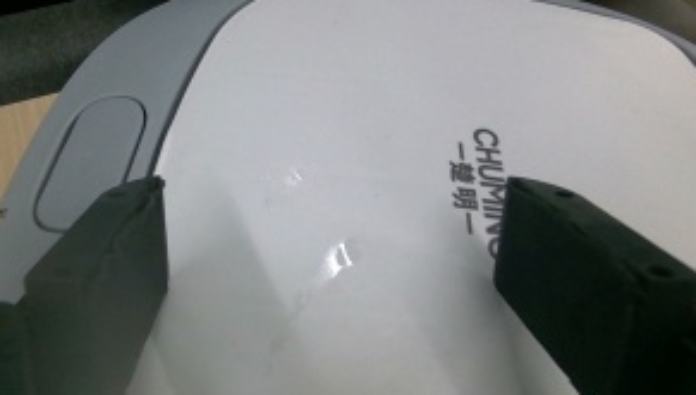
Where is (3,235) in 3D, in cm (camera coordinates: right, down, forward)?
(-7.8, 0.9, 11.0)

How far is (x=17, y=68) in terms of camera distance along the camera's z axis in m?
1.32

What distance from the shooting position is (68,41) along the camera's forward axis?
1394mm

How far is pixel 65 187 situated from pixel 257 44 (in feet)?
0.23

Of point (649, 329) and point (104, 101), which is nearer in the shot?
point (649, 329)

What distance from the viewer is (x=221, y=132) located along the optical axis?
125mm

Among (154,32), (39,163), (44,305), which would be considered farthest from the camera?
(154,32)

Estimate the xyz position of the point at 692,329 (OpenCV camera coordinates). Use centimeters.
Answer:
(4.4, 1.7, 7.3)

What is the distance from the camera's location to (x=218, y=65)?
0.479ft

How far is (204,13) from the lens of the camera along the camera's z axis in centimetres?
15.7

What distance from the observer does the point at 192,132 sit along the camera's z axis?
12.9 centimetres

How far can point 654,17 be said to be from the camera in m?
1.88

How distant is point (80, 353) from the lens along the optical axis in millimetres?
64

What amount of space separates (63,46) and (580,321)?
63.50 inches

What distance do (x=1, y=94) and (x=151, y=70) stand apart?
1.44 metres

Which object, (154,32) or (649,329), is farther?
(154,32)

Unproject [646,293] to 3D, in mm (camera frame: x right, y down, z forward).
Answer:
(38, 12, 71)

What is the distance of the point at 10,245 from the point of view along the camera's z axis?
10.8 cm

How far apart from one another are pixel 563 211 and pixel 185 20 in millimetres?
122

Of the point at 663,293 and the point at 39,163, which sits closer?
the point at 663,293

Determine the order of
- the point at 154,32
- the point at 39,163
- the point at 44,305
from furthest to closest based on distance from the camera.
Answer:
the point at 154,32 > the point at 39,163 > the point at 44,305

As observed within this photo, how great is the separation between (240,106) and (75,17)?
5.287 feet

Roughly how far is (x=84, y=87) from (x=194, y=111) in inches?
1.27
